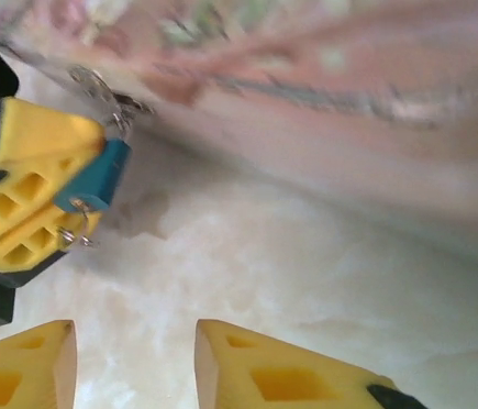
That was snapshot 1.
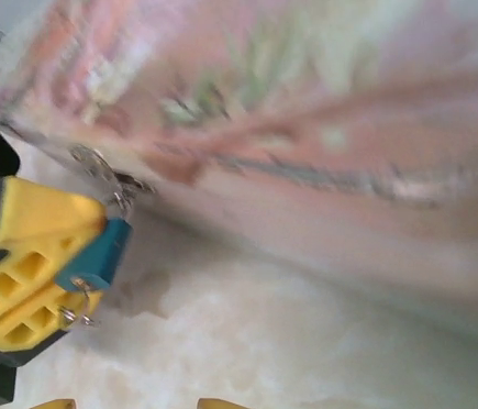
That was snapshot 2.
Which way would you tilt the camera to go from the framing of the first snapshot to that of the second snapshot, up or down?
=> up
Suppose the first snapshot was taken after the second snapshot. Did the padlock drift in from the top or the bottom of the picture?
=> the bottom
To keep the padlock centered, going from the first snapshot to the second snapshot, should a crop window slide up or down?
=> down
